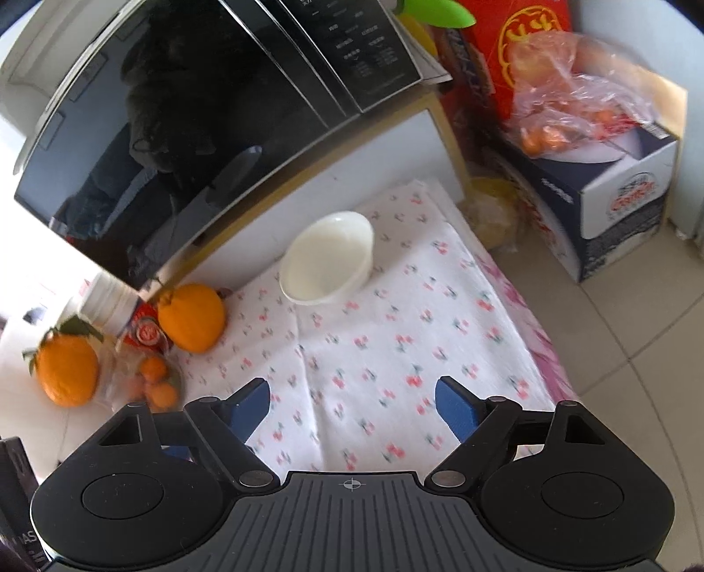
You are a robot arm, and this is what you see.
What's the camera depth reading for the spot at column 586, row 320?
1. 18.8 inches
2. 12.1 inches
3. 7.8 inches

1. 18.8 inches

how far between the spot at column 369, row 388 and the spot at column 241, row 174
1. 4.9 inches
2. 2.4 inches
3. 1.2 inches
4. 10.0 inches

4. 10.0 inches

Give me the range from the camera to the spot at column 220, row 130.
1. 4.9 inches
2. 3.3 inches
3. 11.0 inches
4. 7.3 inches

3. 11.0 inches

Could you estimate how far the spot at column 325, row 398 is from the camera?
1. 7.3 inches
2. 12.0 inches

2. 12.0 inches

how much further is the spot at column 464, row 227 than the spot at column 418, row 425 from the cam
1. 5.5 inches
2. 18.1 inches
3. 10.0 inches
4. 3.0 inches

4. 3.0 inches

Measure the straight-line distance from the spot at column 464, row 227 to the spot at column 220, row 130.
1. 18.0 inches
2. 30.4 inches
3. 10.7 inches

3. 10.7 inches

